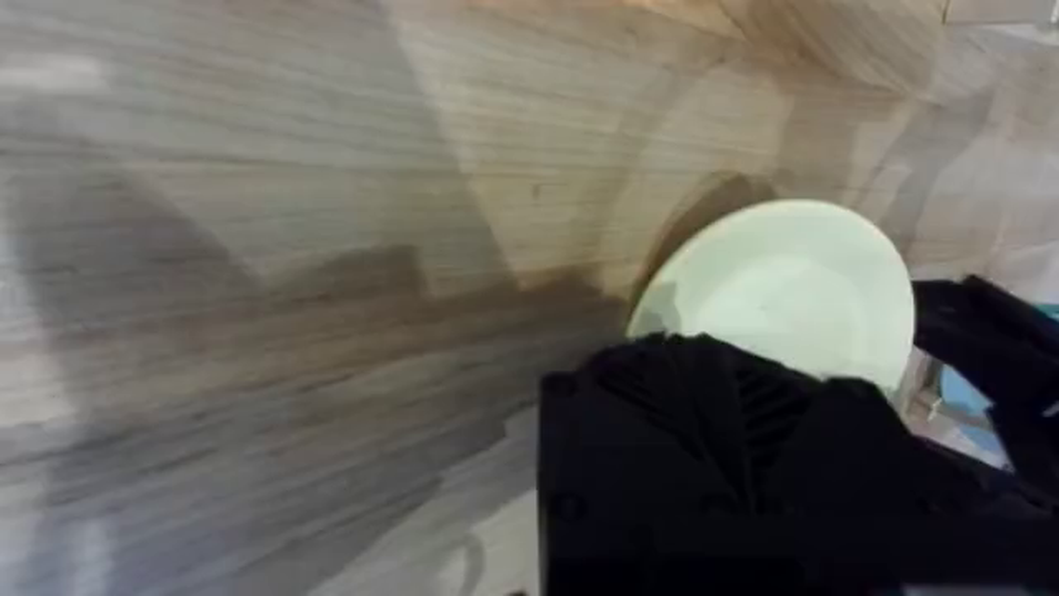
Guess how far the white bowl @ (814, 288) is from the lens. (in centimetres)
20.8
